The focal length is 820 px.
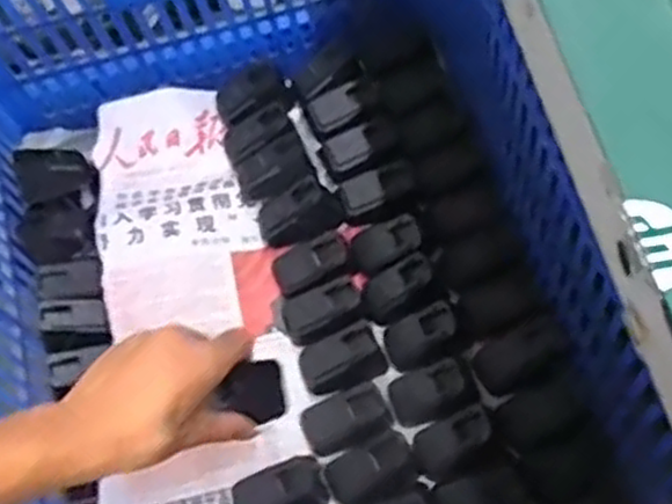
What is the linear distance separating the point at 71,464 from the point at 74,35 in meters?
0.493

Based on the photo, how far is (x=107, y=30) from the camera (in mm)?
821

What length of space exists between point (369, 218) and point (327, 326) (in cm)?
10.9

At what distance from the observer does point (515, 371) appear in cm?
63.6

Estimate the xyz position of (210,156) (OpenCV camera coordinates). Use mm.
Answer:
(-113, -86, 774)

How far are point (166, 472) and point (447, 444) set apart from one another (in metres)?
0.222

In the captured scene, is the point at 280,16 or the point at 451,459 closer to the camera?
the point at 451,459

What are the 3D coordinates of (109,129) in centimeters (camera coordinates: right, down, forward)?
(-20.2, -11.0, 77.8)

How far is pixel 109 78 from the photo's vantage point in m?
0.865

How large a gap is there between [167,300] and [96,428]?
0.780ft

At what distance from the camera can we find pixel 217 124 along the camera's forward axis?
2.575 ft

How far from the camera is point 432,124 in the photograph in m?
0.729

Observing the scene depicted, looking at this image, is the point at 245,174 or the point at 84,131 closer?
the point at 245,174

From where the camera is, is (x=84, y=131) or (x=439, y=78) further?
(x=84, y=131)

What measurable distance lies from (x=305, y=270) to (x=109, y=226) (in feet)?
0.555

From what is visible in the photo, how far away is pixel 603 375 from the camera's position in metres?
0.564

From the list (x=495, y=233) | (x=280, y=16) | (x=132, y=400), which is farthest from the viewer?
(x=280, y=16)

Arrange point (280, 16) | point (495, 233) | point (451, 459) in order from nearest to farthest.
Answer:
point (451, 459), point (495, 233), point (280, 16)

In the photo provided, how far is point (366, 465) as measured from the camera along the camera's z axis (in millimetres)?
615

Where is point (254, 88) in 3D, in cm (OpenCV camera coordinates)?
(-7.2, -14.7, 76.4)

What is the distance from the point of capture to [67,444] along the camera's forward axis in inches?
17.91

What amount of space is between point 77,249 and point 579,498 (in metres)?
0.484

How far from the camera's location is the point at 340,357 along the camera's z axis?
2.154 feet
